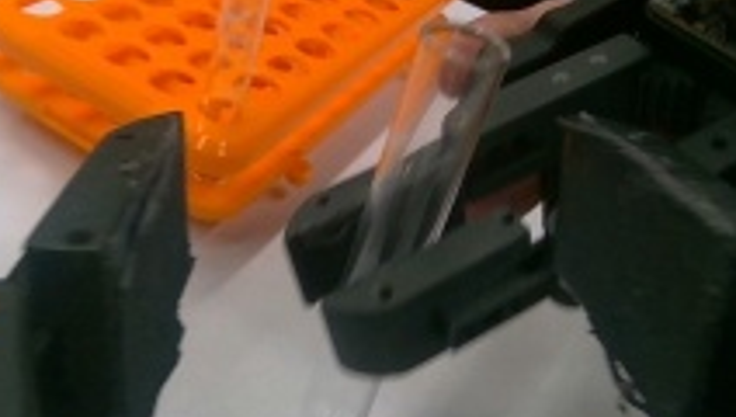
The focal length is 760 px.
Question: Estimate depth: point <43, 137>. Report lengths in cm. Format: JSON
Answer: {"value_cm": 29.5}

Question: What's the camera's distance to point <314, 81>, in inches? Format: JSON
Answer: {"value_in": 11.6}

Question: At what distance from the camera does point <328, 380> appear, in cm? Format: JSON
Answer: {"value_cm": 25.2}

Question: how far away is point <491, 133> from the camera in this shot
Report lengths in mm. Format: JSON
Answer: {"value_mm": 161}

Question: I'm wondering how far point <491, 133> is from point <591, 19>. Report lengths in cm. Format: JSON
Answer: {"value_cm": 4.2}

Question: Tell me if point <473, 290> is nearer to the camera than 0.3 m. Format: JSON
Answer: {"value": true}

